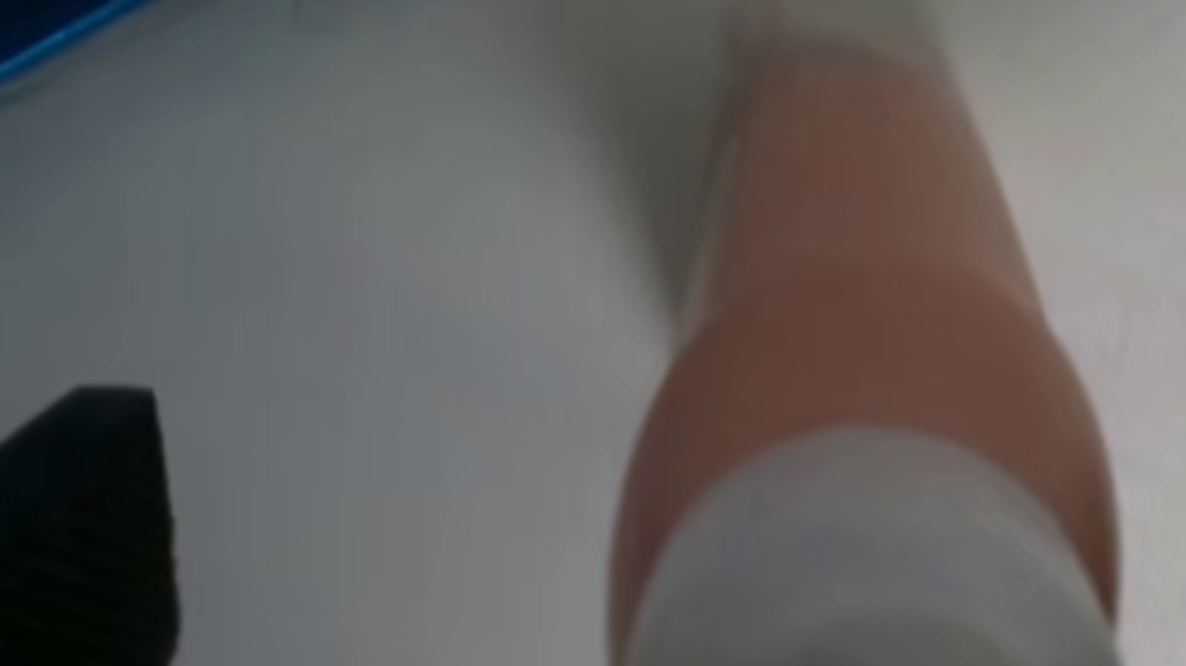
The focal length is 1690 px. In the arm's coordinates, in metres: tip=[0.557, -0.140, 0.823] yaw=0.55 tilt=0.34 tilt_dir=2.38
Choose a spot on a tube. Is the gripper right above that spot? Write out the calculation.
Tube: pixel (870, 341)
Going straight down, the gripper lands at: (728, 514)
Offset right in the image: about 0.009 m
Offset up in the image: about 0.016 m
Image right, in the arm's axes = (cos(yaw), sin(yaw)) = (cos(0.55), sin(0.55)) = (0.853, 0.523)
Image up, in the arm's axes = (-sin(yaw), cos(yaw)) = (-0.523, 0.853)
Move = offset right * image right + offset up * image up = 0.009 * (0.853, 0.523) + 0.016 * (-0.523, 0.853) = (-0.001, 0.018) m
Goal = tip + move = (0.557, -0.140) + (-0.001, 0.018) = (0.556, -0.122) m
Length of the move = sqrt((-0.001)^2 + 0.018^2) = 0.018 m
Lined up (within 0.02 m)? 0.018 < 0.02, so yes
